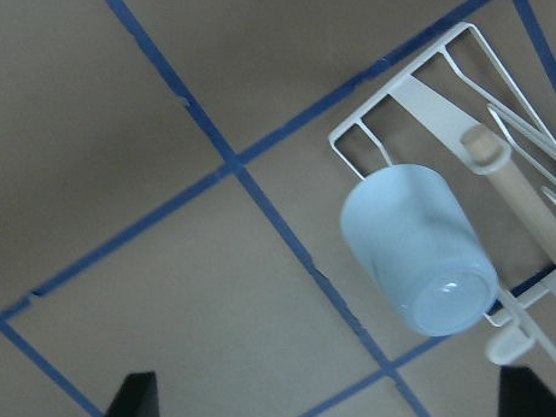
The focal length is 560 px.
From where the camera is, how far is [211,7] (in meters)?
0.389

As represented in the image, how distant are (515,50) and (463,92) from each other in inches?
1.90

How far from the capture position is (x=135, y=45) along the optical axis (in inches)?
15.56

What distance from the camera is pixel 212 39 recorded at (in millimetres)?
397

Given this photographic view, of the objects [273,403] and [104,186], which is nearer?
[104,186]

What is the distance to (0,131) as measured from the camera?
41.3cm

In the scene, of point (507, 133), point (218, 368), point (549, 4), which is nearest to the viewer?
point (549, 4)

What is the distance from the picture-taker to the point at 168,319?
48.9cm

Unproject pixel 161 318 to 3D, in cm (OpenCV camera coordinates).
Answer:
(-10.0, 9.4, 48.8)

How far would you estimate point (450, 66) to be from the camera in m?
0.414

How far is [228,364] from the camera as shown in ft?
1.679

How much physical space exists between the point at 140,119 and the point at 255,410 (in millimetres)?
292

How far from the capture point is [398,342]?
516 millimetres

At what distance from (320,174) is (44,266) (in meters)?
0.236

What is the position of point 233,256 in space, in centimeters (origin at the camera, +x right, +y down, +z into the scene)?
(-3.7, 3.9, 46.8)

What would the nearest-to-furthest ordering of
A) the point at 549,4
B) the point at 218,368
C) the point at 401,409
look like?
the point at 549,4 → the point at 218,368 → the point at 401,409

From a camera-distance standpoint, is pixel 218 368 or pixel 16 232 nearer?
pixel 16 232

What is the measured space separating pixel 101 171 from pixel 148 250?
75mm

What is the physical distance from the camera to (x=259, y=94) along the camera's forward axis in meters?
0.416

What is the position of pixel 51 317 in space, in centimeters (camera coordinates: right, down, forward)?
(-19.1, 9.2, 48.1)

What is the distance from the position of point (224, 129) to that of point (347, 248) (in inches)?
5.71

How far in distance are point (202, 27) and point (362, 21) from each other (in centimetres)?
11.5
